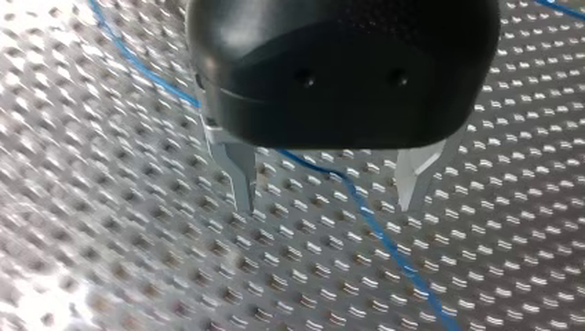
Taking depth into account, what's the distance between the surface at <192, 204> and the surface at <102, 179>?
A) 29 mm B) 58 mm
Answer:
B
What distance separates the surface at <84, 182> from the camera?
A) 131 mm B) 262 mm
Answer:
B
Tell me the distance from the viewpoint to the surface at <533, 250>.
A) 180 mm B) 289 mm
Answer:
B
Estimate how far from the lens the surface at <192, 204> is.
A) 174 mm B) 267 mm
Answer:
B
